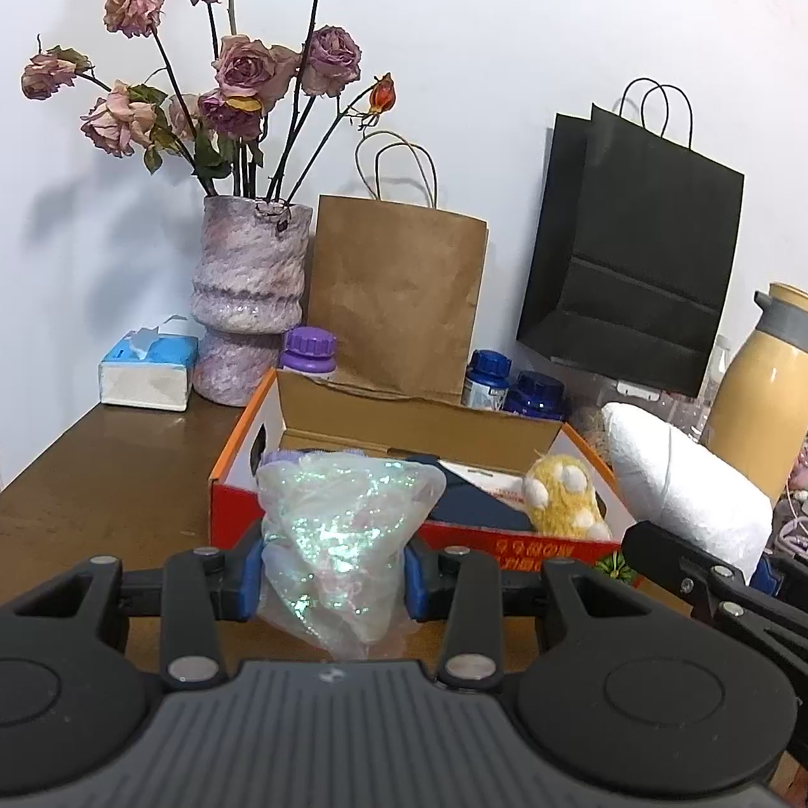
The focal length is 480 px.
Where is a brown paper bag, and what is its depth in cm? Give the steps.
Position in the image: (394, 272)
Edge pixels: (310, 285), (475, 309)
Size in the image = sqrt((475 - 310)^2 + (309 - 285)^2) = 167 px
True size: about 20.0 cm
Distance from the camera = focal length * true size / size in the image = 480 * 20.0 / 167 = 57.5 cm
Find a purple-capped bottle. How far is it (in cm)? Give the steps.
Position in the image: (310, 349)
Edge pixels: (283, 345), (334, 356)
Size in the image = sqrt((334 - 283)^2 + (356 - 345)^2) = 52 px
True size: about 5.6 cm
Distance from the camera = focal length * true size / size in the image = 480 * 5.6 / 52 = 51.7 cm
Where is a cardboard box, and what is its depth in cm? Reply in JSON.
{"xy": [292, 412], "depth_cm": 49.3}
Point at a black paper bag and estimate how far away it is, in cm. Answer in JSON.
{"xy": [638, 226], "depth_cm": 44.9}
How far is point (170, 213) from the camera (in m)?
0.573
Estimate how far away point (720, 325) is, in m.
0.583
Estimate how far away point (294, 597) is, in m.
0.110
